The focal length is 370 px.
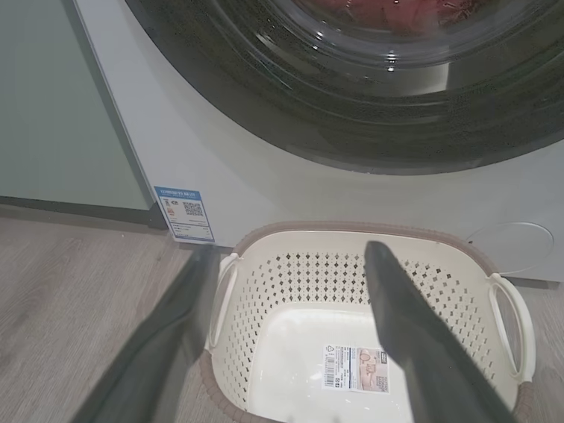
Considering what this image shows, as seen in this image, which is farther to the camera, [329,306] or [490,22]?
[329,306]

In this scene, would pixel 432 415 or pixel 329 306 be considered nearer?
pixel 432 415

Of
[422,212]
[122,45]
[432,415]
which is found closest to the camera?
[432,415]

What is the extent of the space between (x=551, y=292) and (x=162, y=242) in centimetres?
66.9

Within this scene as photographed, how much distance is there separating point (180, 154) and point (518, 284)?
0.548m

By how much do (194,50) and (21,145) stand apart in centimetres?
37.5

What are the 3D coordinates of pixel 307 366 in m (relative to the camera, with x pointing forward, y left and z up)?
(0.483, -0.035, -0.210)

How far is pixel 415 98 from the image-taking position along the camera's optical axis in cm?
34.6

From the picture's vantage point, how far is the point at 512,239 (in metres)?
0.475

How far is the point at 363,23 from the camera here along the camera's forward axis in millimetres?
412

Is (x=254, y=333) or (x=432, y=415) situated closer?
(x=432, y=415)

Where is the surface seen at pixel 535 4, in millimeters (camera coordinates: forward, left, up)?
(307, -219, 180)

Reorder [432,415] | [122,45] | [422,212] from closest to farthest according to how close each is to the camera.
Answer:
[432,415]
[122,45]
[422,212]

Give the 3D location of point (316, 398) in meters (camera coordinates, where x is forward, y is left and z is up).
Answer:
(0.451, -0.044, -0.239)

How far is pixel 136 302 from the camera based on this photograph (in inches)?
23.31

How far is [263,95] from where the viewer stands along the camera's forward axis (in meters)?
0.372

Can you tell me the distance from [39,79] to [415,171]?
18.35 inches

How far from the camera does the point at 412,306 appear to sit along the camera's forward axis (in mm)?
79

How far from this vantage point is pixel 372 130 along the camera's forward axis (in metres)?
0.369

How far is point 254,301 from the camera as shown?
49.9 centimetres

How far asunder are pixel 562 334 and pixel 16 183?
2.923ft

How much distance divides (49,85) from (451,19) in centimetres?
47.3

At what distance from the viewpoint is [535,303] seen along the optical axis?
53.1 centimetres
